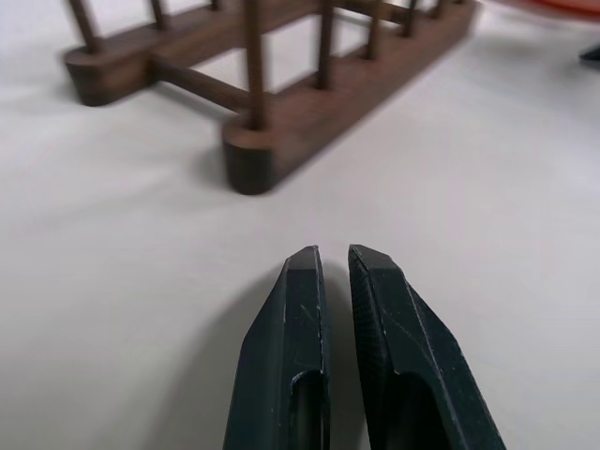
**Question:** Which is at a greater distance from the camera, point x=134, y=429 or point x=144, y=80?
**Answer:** Point x=144, y=80

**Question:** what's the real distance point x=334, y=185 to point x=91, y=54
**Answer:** 4.9 in

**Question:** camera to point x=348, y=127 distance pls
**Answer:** 6.6 in

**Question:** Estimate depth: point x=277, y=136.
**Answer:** 5.0 in

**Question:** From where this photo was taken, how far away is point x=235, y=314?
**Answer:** 4.0 in

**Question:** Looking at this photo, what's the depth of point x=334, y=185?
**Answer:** 5.7 in

